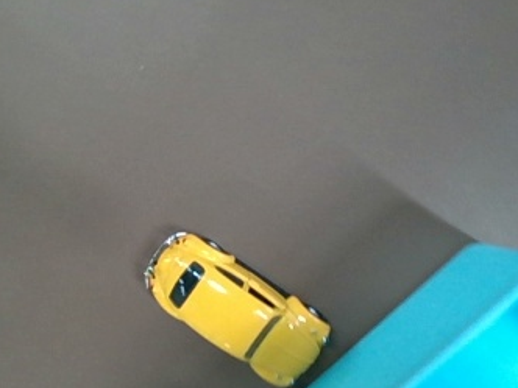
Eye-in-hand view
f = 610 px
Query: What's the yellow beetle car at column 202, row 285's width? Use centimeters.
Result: Just about 4.6 cm.
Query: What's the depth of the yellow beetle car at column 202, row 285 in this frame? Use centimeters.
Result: That's 32.7 cm.
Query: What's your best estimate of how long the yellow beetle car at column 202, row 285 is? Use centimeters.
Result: 10.9 cm.
